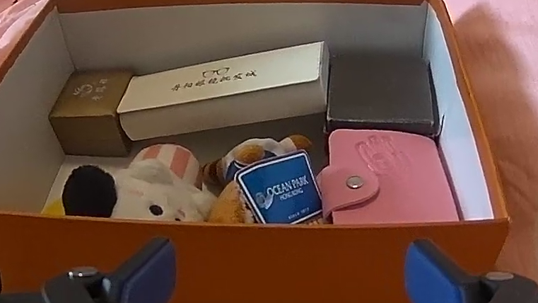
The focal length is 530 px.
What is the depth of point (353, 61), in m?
0.39
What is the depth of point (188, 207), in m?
0.29
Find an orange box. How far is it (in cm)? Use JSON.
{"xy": [230, 282], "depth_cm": 23.9}
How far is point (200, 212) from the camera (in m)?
0.30
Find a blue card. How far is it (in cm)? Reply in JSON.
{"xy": [281, 197], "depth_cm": 27.6}
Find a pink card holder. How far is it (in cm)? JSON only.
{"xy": [393, 186], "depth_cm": 30.2}
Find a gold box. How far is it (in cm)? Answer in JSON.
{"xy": [89, 111], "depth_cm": 38.1}
